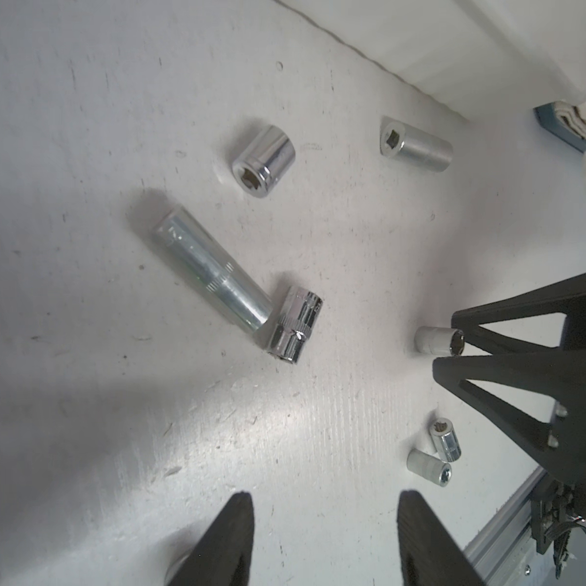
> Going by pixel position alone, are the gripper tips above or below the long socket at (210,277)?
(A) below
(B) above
(A)
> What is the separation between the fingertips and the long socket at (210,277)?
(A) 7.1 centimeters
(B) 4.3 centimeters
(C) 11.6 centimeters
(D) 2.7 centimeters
(A)
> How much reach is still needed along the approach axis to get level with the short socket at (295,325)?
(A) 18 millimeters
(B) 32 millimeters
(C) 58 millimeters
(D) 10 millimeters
(C)
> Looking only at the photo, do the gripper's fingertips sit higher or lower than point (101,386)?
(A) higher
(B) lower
(B)
